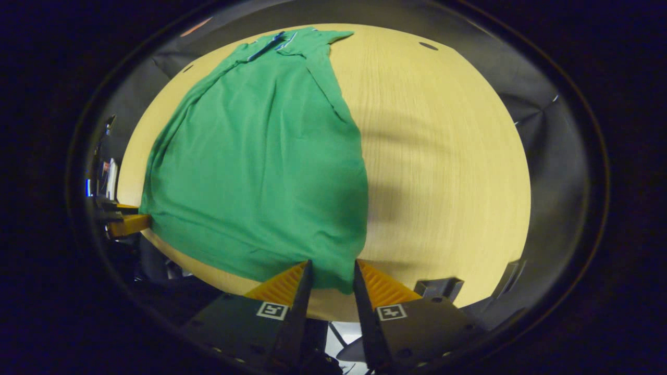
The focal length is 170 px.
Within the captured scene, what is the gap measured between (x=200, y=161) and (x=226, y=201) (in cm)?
6.9

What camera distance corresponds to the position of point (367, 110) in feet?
0.50

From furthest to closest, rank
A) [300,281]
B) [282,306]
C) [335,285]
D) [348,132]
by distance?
[348,132] → [335,285] → [300,281] → [282,306]

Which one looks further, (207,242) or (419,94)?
(419,94)

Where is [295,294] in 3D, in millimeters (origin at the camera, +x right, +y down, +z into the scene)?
(-23, 69, 80)

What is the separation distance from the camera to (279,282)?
0.300 ft

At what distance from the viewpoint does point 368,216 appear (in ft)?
0.44

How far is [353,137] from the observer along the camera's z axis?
144mm

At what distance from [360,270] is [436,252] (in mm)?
76

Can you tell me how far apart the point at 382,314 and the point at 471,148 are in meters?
0.20

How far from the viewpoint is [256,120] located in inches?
5.73

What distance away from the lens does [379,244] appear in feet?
0.42

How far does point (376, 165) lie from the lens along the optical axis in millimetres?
140

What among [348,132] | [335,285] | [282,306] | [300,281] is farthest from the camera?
[348,132]

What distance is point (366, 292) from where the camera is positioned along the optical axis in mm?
85

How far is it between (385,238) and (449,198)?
3.05 inches

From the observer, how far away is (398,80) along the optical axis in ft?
0.53

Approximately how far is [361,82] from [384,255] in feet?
0.71

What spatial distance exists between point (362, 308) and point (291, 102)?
213 mm

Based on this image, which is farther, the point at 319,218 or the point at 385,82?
the point at 385,82

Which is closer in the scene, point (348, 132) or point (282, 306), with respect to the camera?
point (282, 306)

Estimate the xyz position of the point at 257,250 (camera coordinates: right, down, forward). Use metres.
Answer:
(-0.069, 0.060, 0.130)

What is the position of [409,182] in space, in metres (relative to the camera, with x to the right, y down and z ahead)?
(0.066, -0.010, 0.137)
